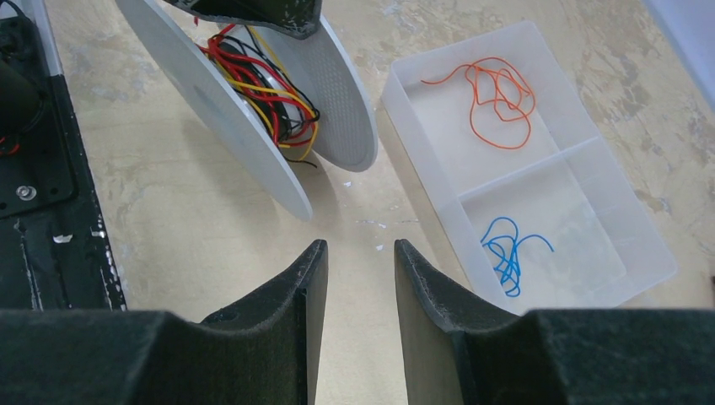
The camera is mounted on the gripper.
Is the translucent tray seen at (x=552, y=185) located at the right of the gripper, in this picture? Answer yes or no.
yes
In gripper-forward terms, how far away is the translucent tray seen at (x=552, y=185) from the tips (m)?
0.189 m
